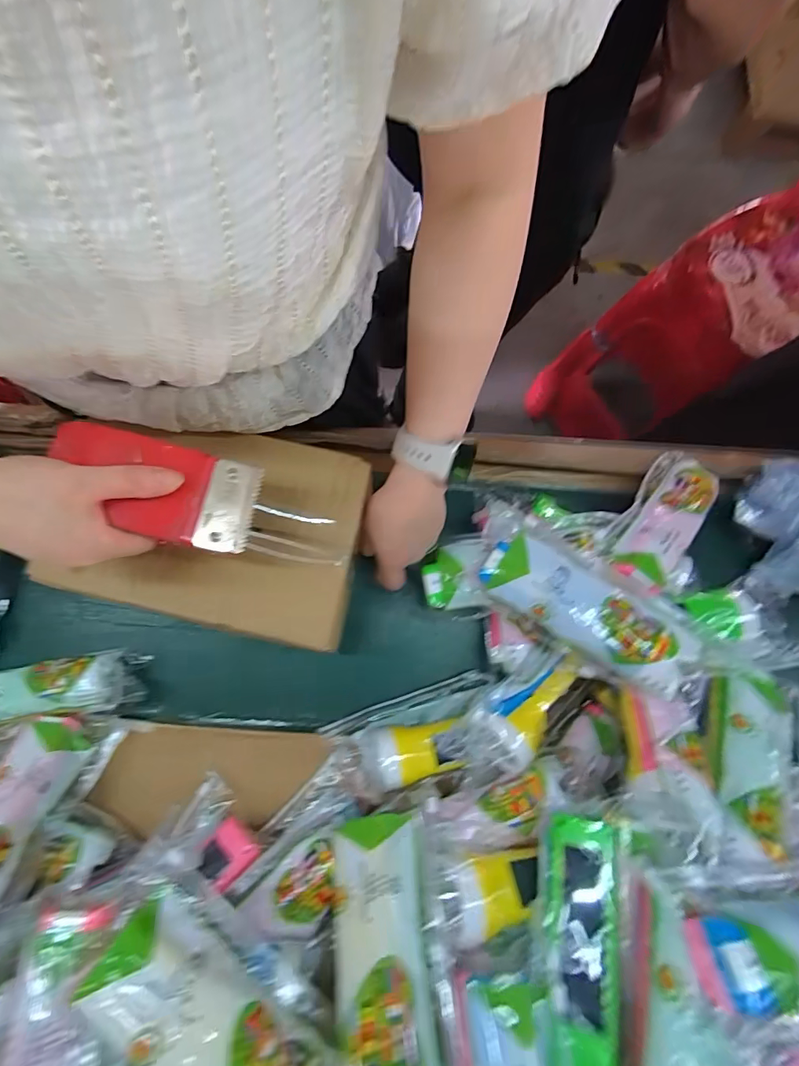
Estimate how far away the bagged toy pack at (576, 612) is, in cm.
38.5
